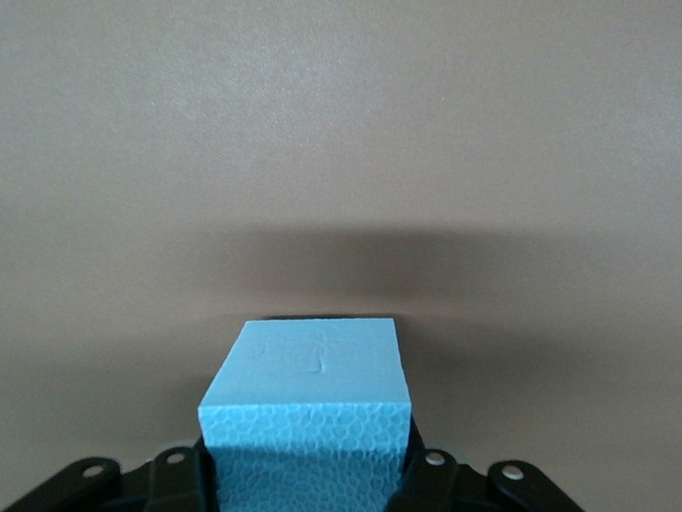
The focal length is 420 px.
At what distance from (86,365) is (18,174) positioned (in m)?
0.09

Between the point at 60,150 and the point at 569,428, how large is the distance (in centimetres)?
26.6

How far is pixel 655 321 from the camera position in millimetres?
193

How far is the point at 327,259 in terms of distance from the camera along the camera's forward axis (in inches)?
7.31

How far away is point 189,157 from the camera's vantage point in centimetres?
17.5

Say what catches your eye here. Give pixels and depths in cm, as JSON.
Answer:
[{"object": "blue block", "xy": [308, 385], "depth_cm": 12.1}]

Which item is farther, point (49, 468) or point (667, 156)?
point (49, 468)

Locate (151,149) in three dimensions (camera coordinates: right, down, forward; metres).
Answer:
(-0.079, -0.044, 0.174)

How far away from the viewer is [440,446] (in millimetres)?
204

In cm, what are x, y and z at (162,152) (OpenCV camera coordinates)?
(-7.4, -4.3, 17.4)

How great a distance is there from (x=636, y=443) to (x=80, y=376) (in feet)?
0.90

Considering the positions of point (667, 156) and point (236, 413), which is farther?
point (667, 156)

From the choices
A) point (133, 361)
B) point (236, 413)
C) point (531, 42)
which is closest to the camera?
point (236, 413)

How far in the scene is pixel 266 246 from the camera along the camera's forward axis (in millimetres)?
184

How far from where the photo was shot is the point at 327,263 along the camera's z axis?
0.19 m

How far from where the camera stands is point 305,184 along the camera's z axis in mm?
178

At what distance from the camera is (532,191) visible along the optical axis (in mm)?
180

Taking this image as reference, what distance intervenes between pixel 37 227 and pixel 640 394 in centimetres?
29.0
